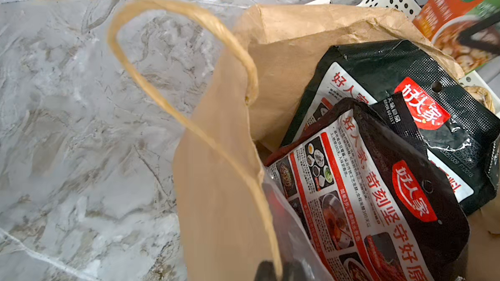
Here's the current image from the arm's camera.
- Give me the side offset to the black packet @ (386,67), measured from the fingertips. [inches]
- right: 3.5 inches
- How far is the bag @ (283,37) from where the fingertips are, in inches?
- 5.6 inches
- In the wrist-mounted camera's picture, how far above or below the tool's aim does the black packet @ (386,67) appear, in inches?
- up: 0.5 inches
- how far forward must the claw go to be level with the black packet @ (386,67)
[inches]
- 6.8 inches
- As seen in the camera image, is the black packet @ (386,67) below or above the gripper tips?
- above
